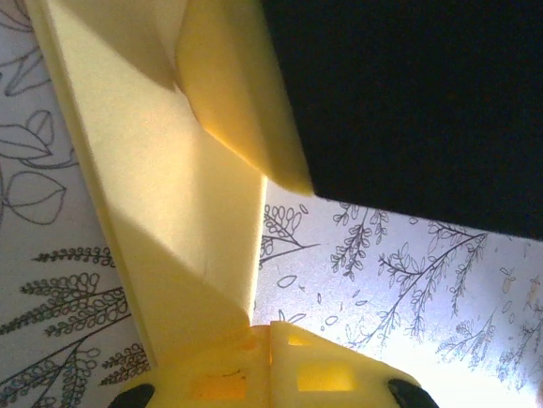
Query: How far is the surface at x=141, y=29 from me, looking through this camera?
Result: 2.7 in
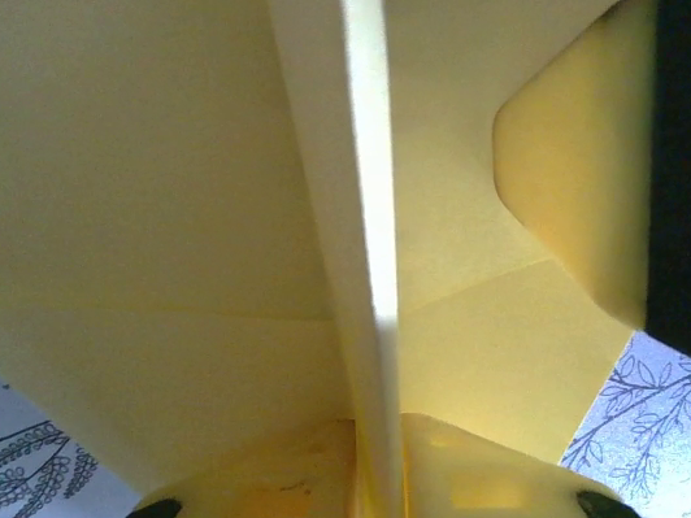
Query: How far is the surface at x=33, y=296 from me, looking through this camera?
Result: 3.4 in
